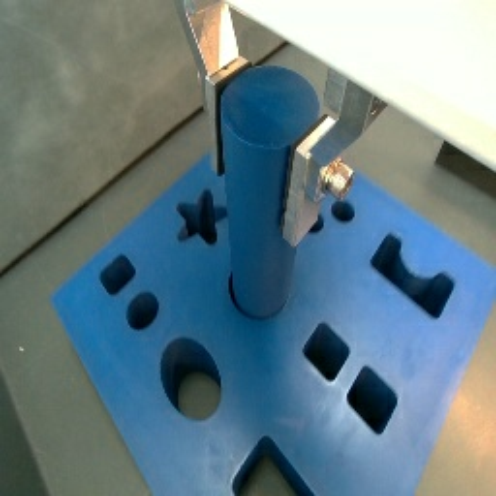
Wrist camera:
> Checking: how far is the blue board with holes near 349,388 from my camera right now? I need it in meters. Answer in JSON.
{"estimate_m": 0.182}
